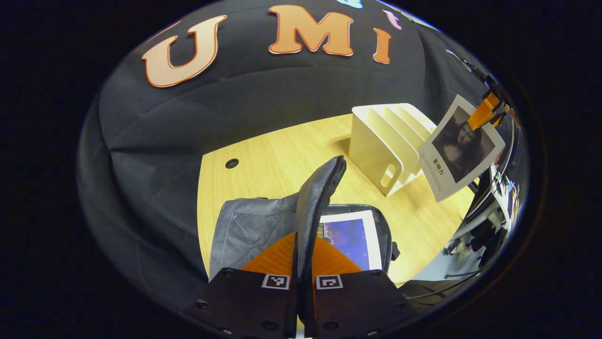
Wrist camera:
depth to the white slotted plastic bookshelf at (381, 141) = 33 cm
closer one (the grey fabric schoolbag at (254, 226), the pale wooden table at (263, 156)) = the grey fabric schoolbag
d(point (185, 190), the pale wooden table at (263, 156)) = 48 cm
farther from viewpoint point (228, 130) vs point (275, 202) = point (228, 130)
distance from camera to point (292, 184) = 46 cm
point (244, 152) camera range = 59 cm
